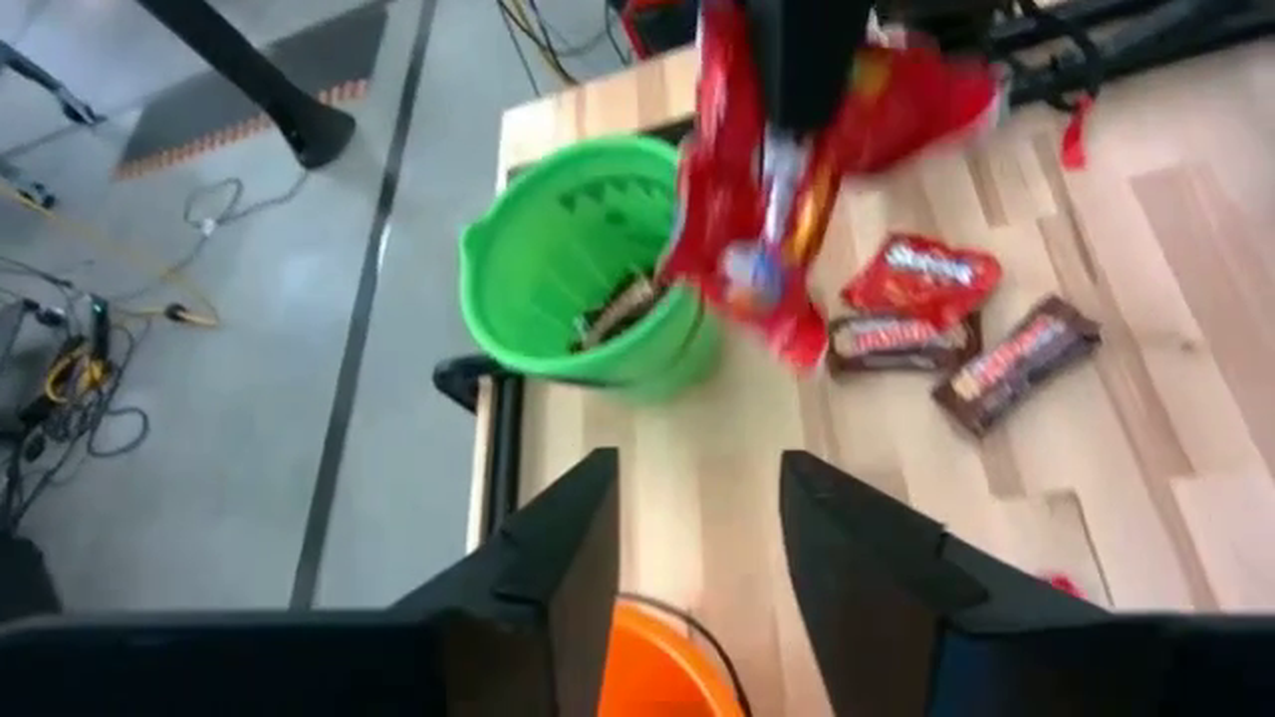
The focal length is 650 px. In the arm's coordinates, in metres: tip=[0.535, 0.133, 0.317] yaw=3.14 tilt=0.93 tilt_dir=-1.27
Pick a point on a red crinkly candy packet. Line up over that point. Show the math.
Red crinkly candy packet: pixel (927, 279)
Spot straight below the gripper: (877, 655)
Gap right in the image ~ 0.074 m
Gap up in the image ~ 0.223 m
Image right, in the arm's axes = (cos(yaw), sin(yaw)) = (cos(3.14), sin(3.14)) = (-1.000, 0.002)
Image up, in the arm's axes = (-sin(yaw), cos(yaw)) = (-0.002, -1.000)
Move = gap right * image right + gap up * image up = 0.074 * (-1.000, 0.002) + 0.223 * (-0.002, -1.000) = (-0.074, -0.223) m
Goal = tip + move = (0.535, 0.133) + (-0.074, -0.223) = (0.461, -0.090) m
Length of the move = sqrt((-0.074)**2 + (-0.223)**2) = 0.235 m
Already lined up (within 0.02 m)? 0.235 >= 0.02, so no
